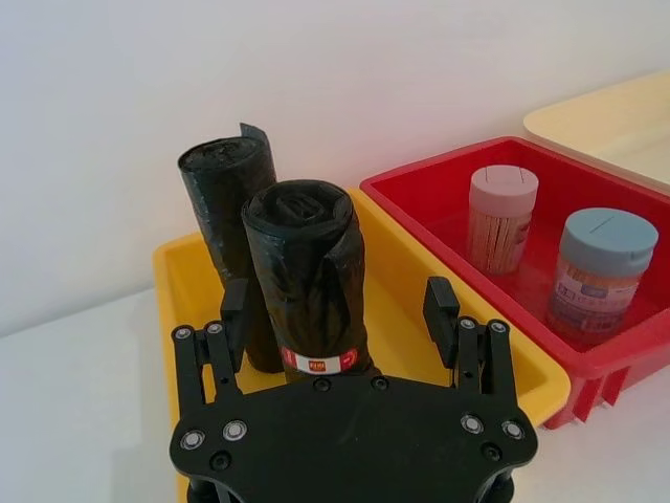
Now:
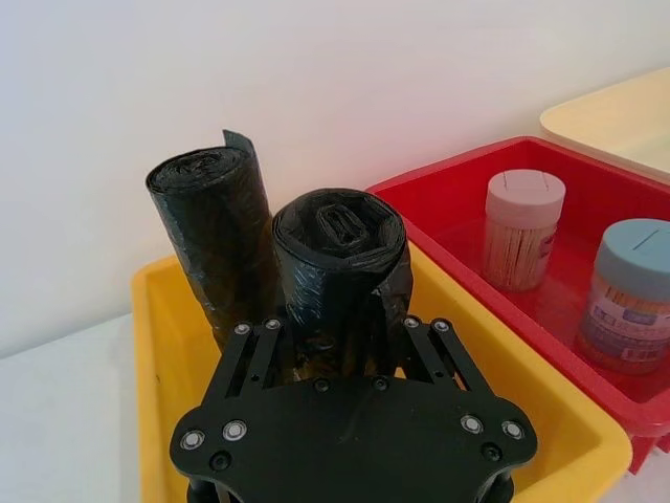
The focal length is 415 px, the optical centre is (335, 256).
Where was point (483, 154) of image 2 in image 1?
[470, 151]
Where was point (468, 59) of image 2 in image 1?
[459, 64]
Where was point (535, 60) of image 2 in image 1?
[521, 66]
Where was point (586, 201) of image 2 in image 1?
[561, 196]
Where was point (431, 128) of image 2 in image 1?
[424, 127]
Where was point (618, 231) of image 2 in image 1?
[578, 217]
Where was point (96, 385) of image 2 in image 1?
[117, 351]
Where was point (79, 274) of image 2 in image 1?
[100, 252]
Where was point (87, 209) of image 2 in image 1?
[110, 193]
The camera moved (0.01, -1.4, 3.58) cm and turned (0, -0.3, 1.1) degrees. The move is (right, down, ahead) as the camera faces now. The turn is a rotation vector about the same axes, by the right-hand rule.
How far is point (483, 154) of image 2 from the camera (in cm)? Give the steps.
In image 1: (470, 151)
Lens distortion: small
Corrected for the turn = (470, 151) rotated by (0, 0.3, -1.1) degrees = (470, 148)
Parallax in x = 470 - 483 = -13 px
Pixels from centre = 470 - 335 = 135 px
Depth = (focal length × move right - pixels from centre × move ahead) / parallax = (415 × 0.01 - 135 × 3.58) / (-13) = (4.15 - 483.3) / (-13) = -479.15 / (-13) = 36.9 cm
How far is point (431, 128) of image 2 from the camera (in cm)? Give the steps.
In image 1: (424, 127)
Lens distortion: small
Corrected for the turn = (424, 127) rotated by (0, 0.3, -1.1) degrees = (424, 125)
Parallax in x = 424 - 431 = -7 px, too small to triangulate
Estimated depth ≈ 41.3 cm
